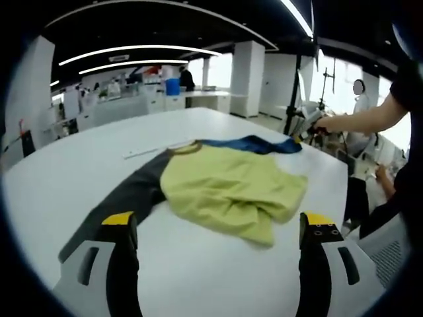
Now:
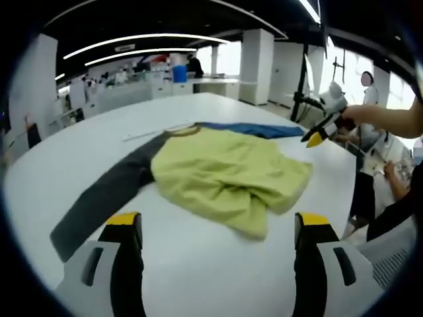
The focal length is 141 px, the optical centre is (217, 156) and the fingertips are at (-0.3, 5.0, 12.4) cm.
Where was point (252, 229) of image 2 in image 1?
[261, 238]
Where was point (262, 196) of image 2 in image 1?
[267, 209]
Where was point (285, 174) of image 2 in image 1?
[285, 188]
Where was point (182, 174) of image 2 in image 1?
[193, 192]
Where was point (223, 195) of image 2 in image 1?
[233, 210]
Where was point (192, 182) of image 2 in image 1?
[204, 200]
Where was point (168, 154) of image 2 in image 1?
[175, 173]
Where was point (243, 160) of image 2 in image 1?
[246, 177]
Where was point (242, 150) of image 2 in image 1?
[243, 168]
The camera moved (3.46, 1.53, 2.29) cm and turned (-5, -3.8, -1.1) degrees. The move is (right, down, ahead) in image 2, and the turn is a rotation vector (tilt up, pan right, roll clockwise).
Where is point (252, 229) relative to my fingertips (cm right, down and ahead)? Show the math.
Match in image 1: (261, 238)
Lens distortion: too large to triangulate
Depth ~ 18.7 cm
Right of the camera ~ 5.3 cm
Down from the camera ~ 11.1 cm
Offset = (right, down, depth) - fingertips = (5.3, 11.1, 18.7) - (-0.3, 5.0, 12.4) = (5.6, 6.1, 6.3) cm
Between the fingers? no
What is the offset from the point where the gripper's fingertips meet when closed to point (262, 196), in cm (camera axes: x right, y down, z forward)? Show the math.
Match in image 1: (267, 209)
Lens distortion: too large to triangulate
Depth ~ 22.4 cm
Right of the camera ~ 7.8 cm
Down from the camera ~ 6.9 cm
Offset = (right, down, depth) - fingertips = (7.8, 6.9, 22.4) - (-0.3, 5.0, 12.4) = (8.1, 1.9, 10.0) cm
Between the fingers? no
